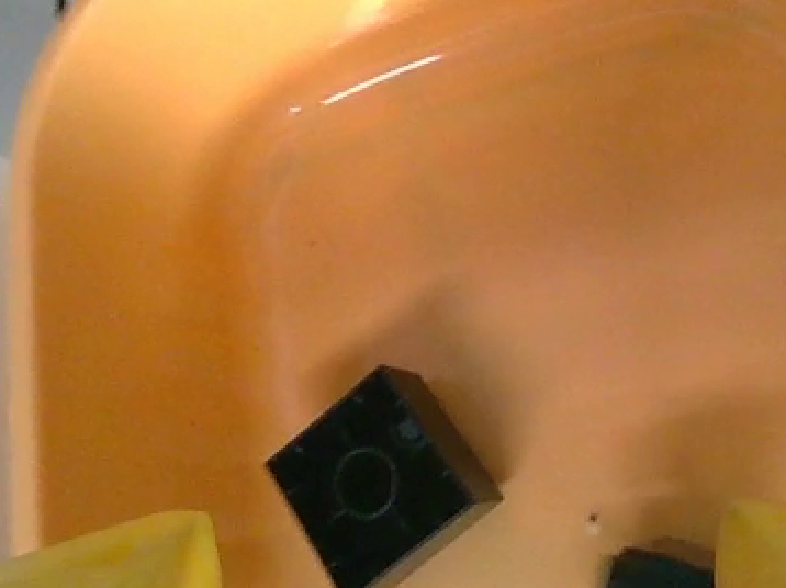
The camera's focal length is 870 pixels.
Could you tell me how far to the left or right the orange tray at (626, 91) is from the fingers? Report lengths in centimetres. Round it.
4 right

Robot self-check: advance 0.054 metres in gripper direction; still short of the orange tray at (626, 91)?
Yes.

